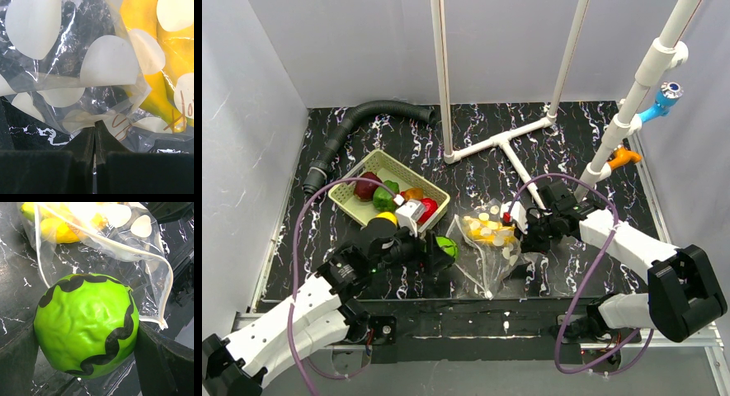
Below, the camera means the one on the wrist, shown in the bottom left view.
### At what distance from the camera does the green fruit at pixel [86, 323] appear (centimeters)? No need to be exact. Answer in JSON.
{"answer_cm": 10}

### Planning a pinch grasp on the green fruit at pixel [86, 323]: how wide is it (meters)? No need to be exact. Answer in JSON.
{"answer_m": 0.07}

